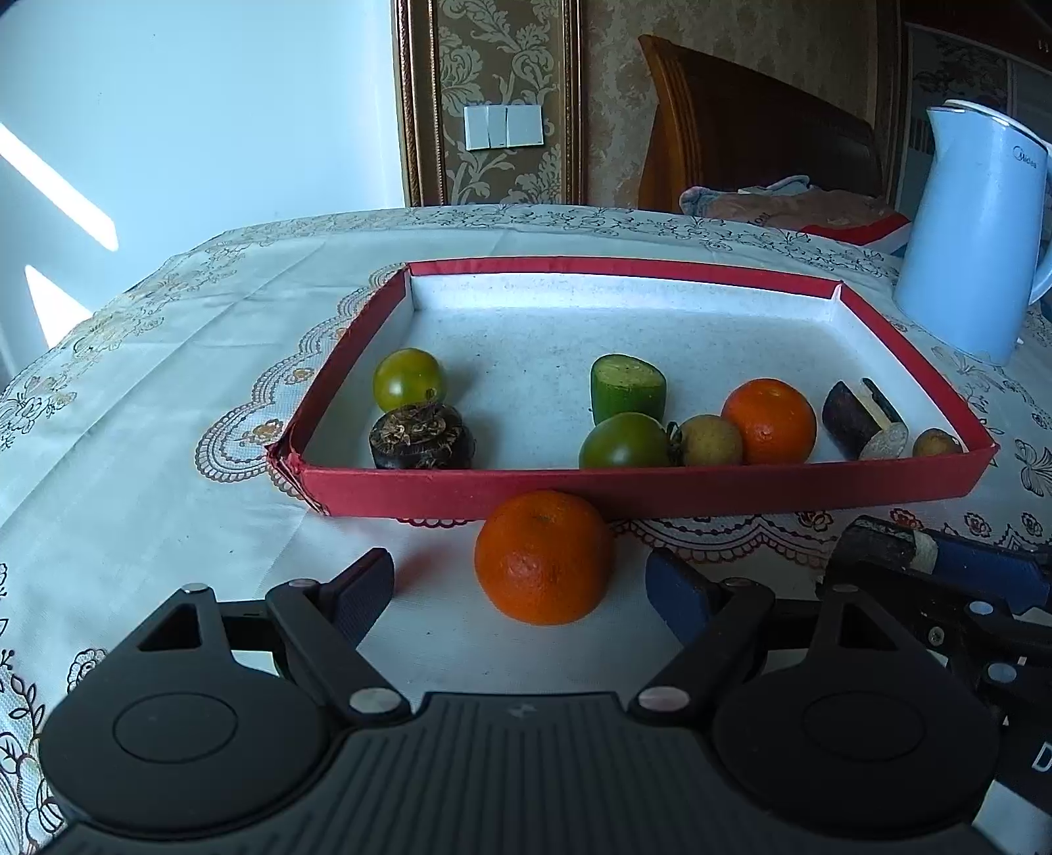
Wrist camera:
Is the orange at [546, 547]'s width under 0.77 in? no
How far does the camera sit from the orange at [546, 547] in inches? 5.3 in
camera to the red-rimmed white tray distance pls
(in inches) 11.6 in
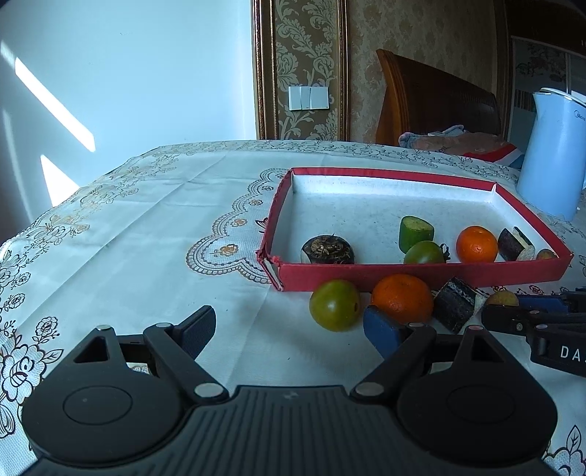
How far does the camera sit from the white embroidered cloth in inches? 10.8 in
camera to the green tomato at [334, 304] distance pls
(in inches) 6.4 in
